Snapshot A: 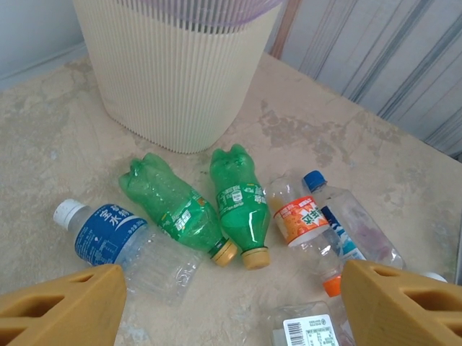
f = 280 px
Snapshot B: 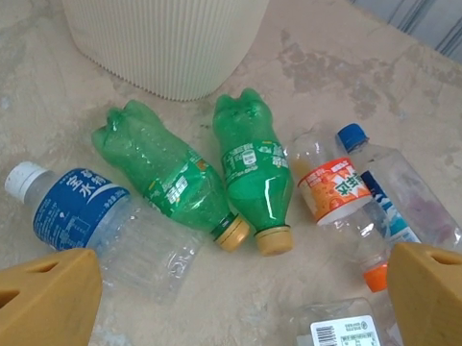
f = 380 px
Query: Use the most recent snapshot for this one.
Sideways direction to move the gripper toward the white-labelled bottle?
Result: Right.
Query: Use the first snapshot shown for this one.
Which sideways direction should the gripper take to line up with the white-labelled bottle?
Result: Right.
